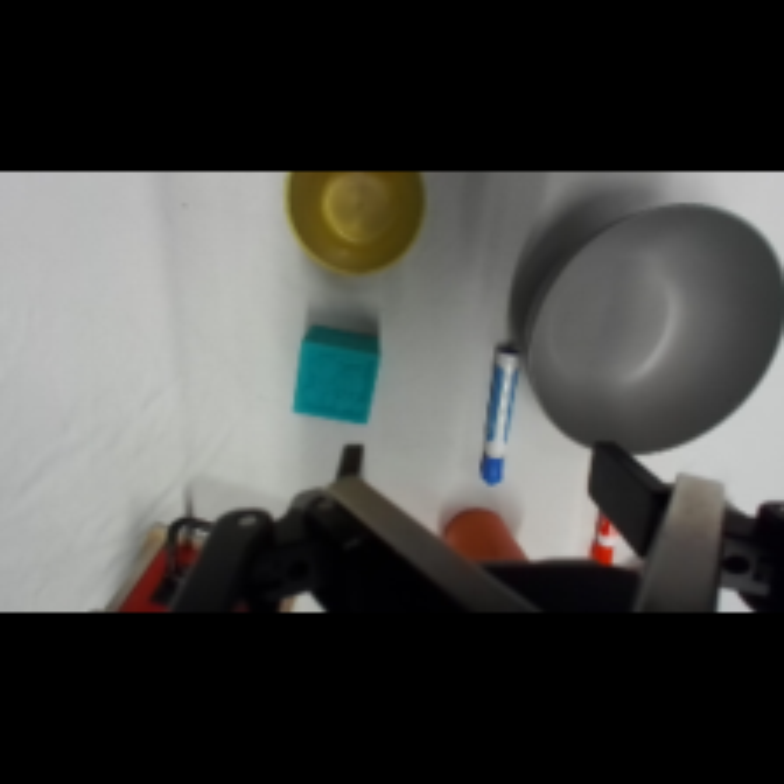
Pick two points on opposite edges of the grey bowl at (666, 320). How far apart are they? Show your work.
Physical size: about 16.7 cm
Edges: (581, 252), (736, 407)
Size in the image = sqrt((736 - 581)^2 + (407 - 252)^2) = 219 px
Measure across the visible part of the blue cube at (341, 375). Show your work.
Physical size: about 5.2 cm
Edges: (302, 369), (374, 381)
Size in the image = sqrt((374 - 302)^2 + (381 - 369)^2) = 73 px
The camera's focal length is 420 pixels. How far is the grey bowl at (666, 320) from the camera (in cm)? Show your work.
Distance from the camera = focal length * physical size / size in the image = 420 * 16.7 / 219 = 32.0 cm
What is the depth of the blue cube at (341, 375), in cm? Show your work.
Distance from the camera = focal length * physical size / size in the image = 420 * 5.2 / 73 = 29.9 cm
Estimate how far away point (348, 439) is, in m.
0.38
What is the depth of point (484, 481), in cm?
38.2
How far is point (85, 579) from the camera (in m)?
0.42
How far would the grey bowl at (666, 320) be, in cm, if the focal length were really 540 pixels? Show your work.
Distance from the camera = focal length * physical size / size in the image = 540 * 16.7 / 219 = 41.2 cm
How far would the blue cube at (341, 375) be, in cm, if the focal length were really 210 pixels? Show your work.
Distance from the camera = focal length * physical size / size in the image = 210 * 5.2 / 73 = 15.0 cm
